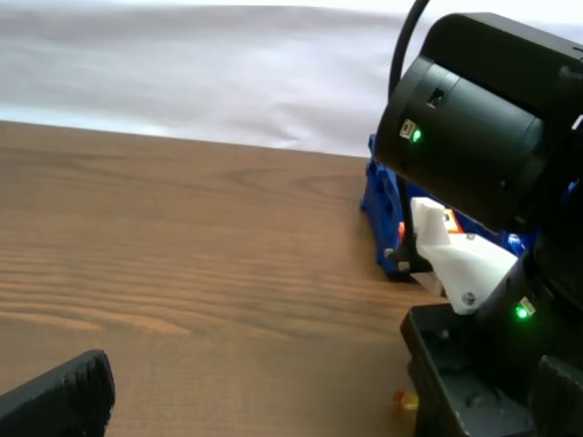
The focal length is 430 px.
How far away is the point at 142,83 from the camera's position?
558mm

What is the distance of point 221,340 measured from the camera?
314 mm

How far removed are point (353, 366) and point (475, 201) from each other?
194mm

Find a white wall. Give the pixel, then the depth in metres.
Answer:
[161, 60], 0.545 metres

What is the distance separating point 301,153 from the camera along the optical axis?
0.606 m

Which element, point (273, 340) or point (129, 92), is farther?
point (129, 92)

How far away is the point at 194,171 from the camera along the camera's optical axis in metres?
0.525

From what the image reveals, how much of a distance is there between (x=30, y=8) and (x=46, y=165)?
18.4 centimetres

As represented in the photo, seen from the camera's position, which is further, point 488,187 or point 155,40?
point 155,40

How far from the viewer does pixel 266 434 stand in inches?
10.09

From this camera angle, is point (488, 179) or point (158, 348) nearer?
point (488, 179)

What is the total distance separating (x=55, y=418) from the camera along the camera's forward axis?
83 mm

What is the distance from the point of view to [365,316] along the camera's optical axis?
350mm

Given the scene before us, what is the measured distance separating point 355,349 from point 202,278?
139 millimetres

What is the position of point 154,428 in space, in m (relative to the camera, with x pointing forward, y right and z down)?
(0.254, -0.079, 0.122)

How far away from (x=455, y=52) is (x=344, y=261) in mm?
281

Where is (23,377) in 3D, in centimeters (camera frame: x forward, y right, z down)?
(27.4, -16.5, 9.9)

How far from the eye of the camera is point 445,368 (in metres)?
0.185
